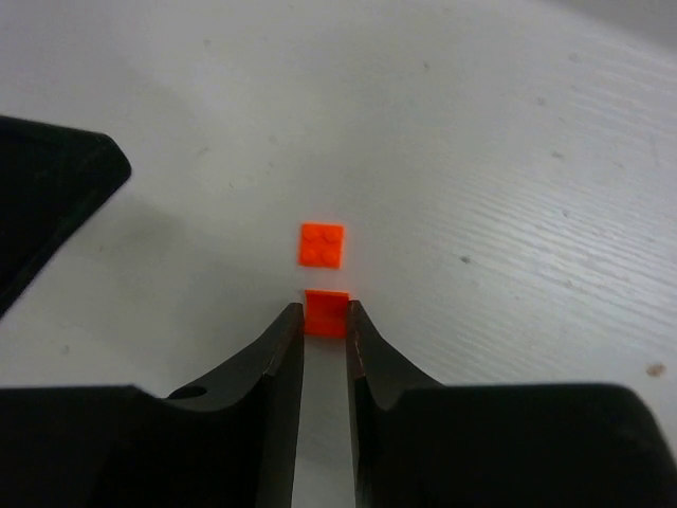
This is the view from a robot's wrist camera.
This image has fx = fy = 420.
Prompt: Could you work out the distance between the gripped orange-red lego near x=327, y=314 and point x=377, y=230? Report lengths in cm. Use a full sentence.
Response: The straight-line distance between the gripped orange-red lego near x=327, y=314 and point x=377, y=230 is 3.6 centimeters.

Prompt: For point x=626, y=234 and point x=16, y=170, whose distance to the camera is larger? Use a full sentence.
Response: Checking point x=626, y=234 against point x=16, y=170, the farther from the camera turns out to be point x=626, y=234.

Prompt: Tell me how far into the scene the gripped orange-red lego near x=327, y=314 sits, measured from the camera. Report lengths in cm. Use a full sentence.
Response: The picture puts the gripped orange-red lego near x=327, y=314 at a depth of 15.4 centimeters.

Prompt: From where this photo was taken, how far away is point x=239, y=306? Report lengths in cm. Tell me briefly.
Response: The range from the camera to point x=239, y=306 is 16.1 centimeters.

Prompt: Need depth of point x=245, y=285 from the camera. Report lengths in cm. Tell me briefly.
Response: Point x=245, y=285 lies at roughly 16.1 centimeters from the camera.

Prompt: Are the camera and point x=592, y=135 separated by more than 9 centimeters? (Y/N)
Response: Y

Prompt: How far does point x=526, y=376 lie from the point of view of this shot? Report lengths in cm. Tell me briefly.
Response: Point x=526, y=376 appears at a camera distance of 14.3 centimeters.

